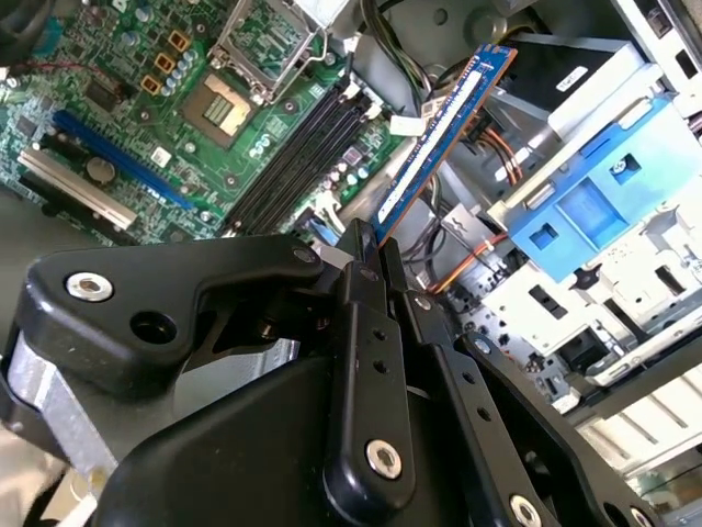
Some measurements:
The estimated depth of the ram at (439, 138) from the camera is 14.4 centimeters.
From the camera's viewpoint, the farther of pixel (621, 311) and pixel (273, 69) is pixel (273, 69).
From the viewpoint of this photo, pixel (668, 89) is 18.0 centimeters away.
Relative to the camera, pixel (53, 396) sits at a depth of 6.9 centimeters.
